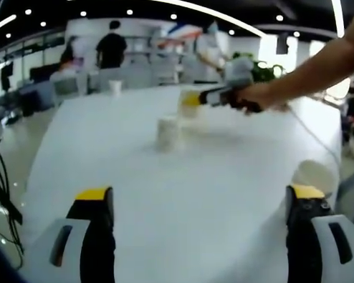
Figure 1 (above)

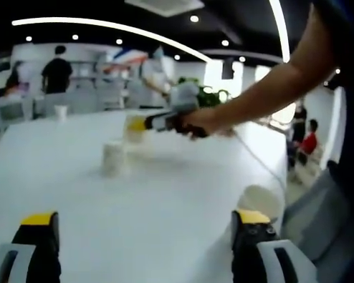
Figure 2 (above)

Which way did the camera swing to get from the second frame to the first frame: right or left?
left
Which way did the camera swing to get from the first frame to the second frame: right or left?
right
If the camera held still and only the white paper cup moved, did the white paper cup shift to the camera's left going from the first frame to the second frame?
yes
